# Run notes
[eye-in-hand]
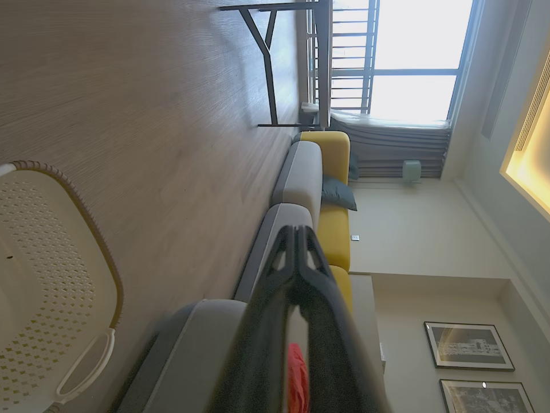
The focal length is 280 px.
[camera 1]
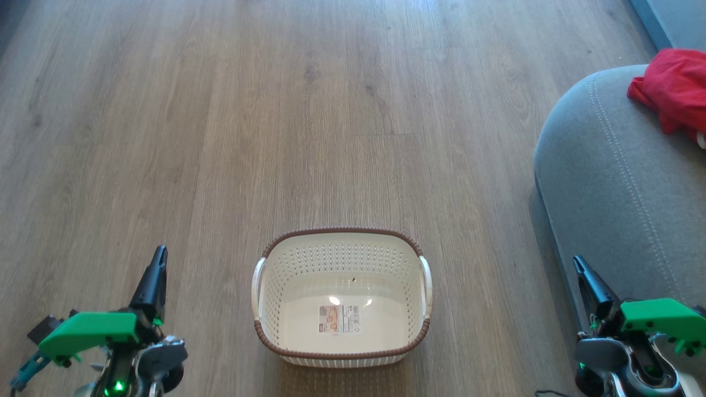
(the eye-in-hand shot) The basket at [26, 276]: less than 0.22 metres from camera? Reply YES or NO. NO.
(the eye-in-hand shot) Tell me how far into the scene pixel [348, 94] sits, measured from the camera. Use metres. 3.67
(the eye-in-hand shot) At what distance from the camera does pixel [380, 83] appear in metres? 3.50
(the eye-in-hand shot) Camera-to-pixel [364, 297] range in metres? 2.34
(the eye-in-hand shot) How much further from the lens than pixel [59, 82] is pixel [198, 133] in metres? 0.51
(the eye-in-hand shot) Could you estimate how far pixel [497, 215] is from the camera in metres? 2.87
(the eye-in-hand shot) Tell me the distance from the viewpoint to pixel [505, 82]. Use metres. 2.75
